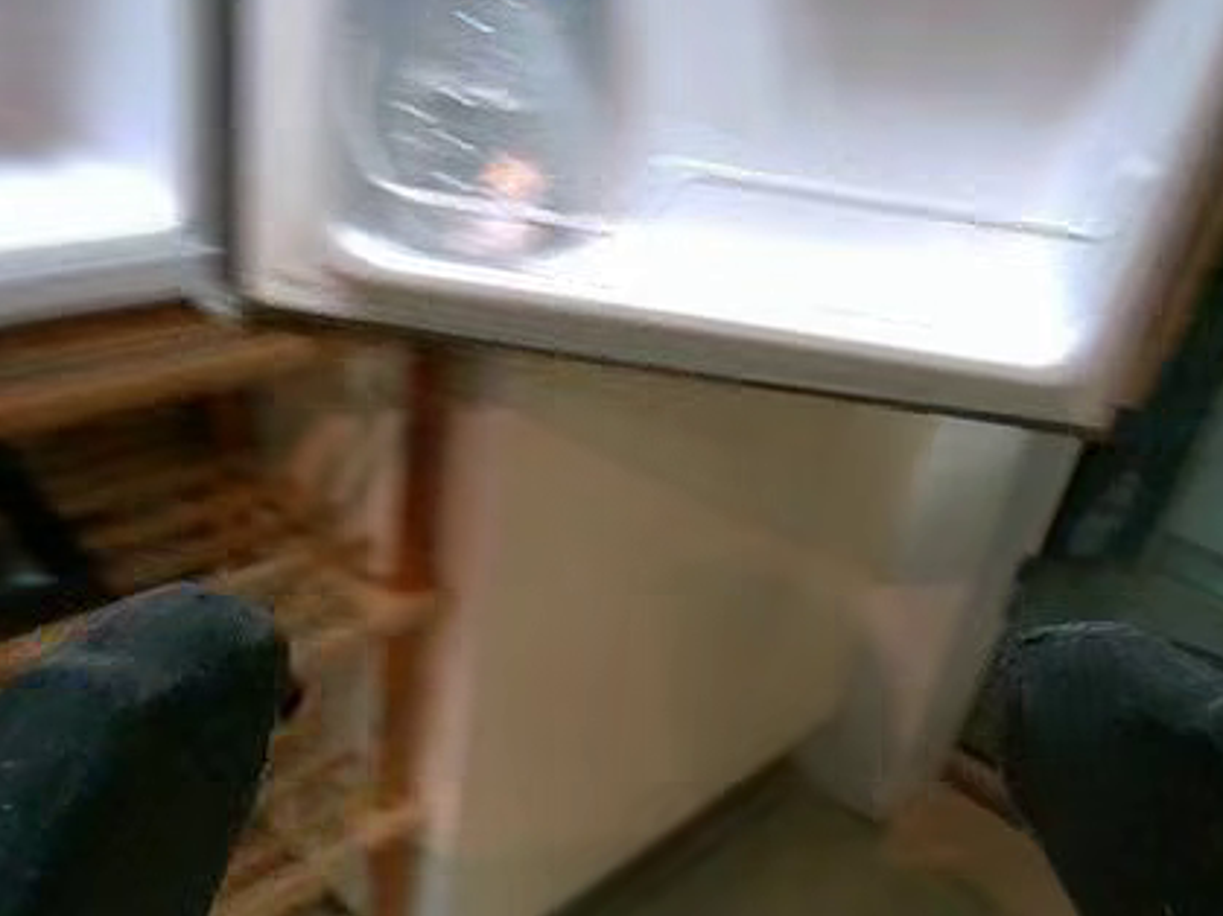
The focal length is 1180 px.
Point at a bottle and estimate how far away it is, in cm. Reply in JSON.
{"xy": [485, 97], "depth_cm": 43.1}
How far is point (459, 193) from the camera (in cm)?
45.2
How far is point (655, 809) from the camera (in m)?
1.032
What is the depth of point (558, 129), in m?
0.447
